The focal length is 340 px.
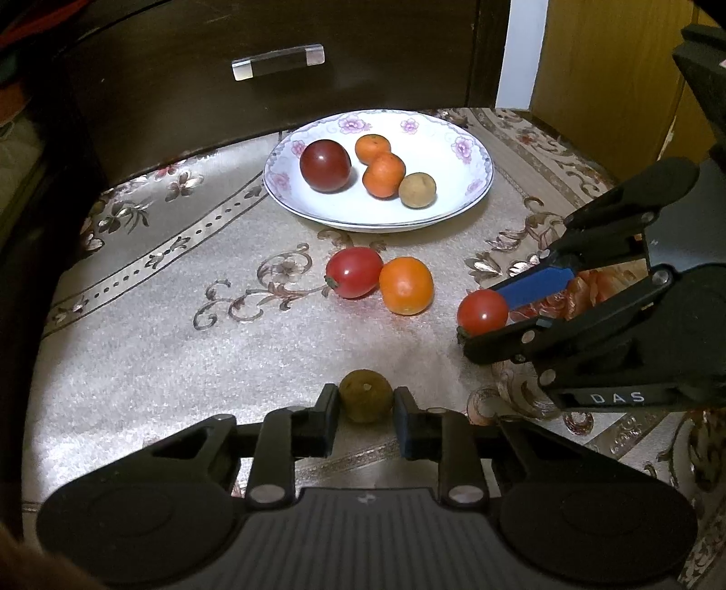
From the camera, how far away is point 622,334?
0.089 m

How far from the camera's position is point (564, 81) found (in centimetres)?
61.3

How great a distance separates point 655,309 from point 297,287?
19.3 centimetres

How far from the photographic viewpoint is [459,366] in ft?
0.586

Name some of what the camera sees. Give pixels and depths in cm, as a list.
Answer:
- dark red tomato (325, 164): 23.6 cm
- tan fruit (416, 189): 22.7 cm
- orange (405, 285): 18.1 cm
- gold patterned cloth (159, 318): 19.9 cm
- small brown-green fruit (365, 395): 14.7 cm
- white flowered plate (436, 136): 28.2 cm

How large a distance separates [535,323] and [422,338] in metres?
0.071

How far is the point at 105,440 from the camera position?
0.481ft

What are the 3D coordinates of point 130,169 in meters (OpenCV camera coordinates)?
(-0.266, -0.163, 0.288)

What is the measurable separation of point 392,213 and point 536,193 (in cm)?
14.3

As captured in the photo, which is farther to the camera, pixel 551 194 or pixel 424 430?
pixel 551 194

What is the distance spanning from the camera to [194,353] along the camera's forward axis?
0.606ft

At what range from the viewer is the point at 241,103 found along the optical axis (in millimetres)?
286

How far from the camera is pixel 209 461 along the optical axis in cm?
6.7

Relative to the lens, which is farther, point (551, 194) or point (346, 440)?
point (551, 194)

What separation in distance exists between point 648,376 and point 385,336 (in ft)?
0.457

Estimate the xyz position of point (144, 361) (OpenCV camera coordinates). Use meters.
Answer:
(-0.140, 0.030, 0.180)

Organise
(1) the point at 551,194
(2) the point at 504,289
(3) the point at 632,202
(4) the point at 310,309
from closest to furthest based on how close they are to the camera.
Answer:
(3) the point at 632,202 < (2) the point at 504,289 < (4) the point at 310,309 < (1) the point at 551,194

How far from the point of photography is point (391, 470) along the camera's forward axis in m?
0.147
